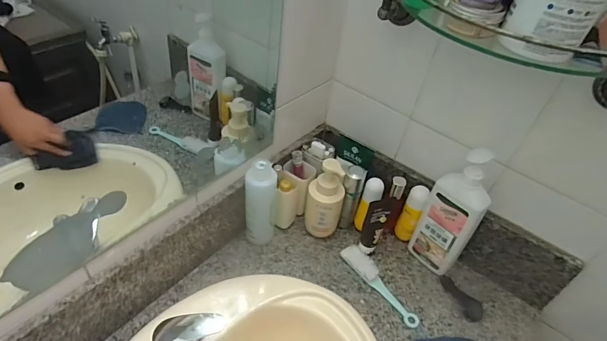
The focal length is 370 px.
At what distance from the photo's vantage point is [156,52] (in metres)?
1.228

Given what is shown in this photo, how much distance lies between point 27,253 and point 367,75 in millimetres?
641

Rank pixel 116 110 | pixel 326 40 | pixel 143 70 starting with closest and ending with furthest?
pixel 326 40, pixel 116 110, pixel 143 70

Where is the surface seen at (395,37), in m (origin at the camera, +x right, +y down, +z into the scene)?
(0.173, -0.251, 0.702)

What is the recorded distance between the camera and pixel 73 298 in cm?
53.7

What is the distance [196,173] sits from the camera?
0.921 metres

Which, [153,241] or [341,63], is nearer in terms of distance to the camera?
[153,241]

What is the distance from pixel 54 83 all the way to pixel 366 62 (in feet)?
3.572

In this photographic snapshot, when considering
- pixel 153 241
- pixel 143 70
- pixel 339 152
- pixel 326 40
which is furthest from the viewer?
pixel 143 70

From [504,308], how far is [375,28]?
2.019 ft

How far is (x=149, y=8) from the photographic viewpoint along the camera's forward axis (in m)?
1.167

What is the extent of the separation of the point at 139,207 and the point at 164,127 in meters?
0.299

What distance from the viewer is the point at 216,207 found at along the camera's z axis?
704mm

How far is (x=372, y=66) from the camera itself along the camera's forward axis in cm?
75.9

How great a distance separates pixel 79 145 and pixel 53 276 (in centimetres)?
52.5

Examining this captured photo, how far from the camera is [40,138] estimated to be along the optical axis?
868 mm

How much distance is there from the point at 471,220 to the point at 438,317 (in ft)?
0.679

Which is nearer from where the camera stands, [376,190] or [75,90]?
[376,190]

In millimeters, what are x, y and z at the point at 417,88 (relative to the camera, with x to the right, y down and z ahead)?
(221, -160, 721)

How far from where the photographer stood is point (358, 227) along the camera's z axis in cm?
84.2

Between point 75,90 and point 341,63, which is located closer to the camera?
point 341,63

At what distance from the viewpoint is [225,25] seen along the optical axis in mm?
962

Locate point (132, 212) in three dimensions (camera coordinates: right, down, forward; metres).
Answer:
(-0.370, 0.090, 0.804)
